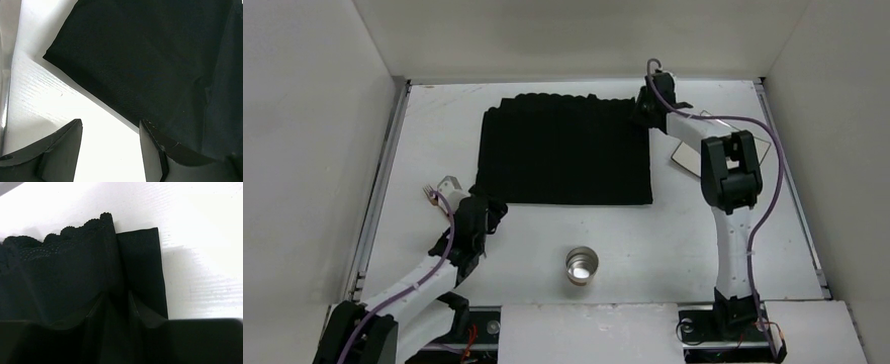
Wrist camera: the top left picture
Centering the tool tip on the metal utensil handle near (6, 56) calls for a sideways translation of nine centimetres to the left.
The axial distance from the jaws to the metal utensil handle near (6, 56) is four centimetres.
